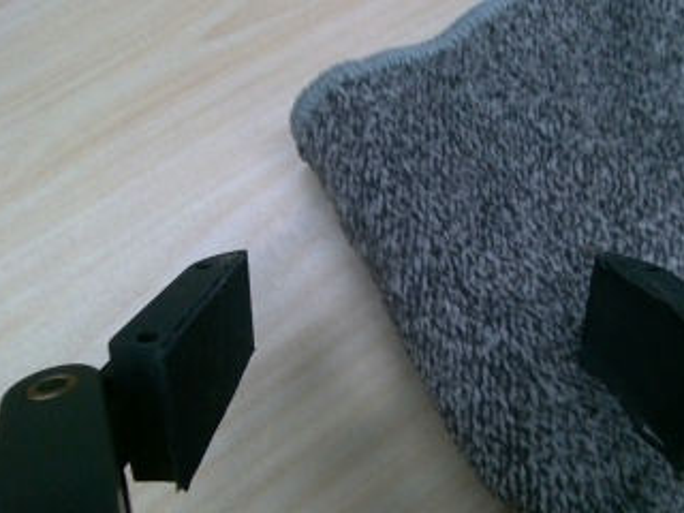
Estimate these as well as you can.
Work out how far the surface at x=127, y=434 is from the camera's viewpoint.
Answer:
68 mm
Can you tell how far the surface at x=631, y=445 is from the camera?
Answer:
88 mm
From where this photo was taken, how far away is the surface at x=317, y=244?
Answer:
133 mm
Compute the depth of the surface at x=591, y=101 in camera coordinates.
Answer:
126 mm
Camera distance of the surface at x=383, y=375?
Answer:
121 mm
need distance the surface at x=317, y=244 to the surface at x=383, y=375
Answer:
40 mm
